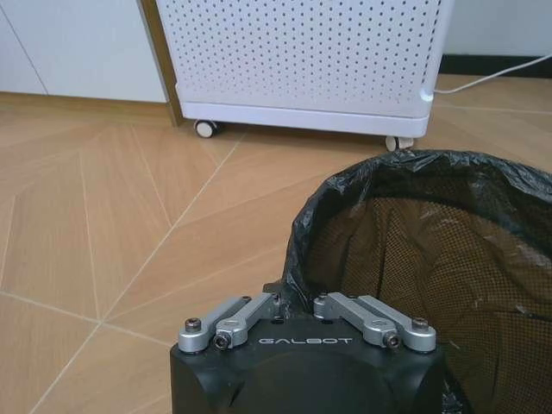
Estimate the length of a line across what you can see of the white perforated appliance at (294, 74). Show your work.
Real span ≈ 54.1 cm
Edges: (176, 74), (436, 74)
Apparent span = 436 − 176 = 260 px
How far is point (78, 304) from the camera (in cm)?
50.9
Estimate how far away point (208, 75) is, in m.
0.74
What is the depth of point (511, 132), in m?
0.79
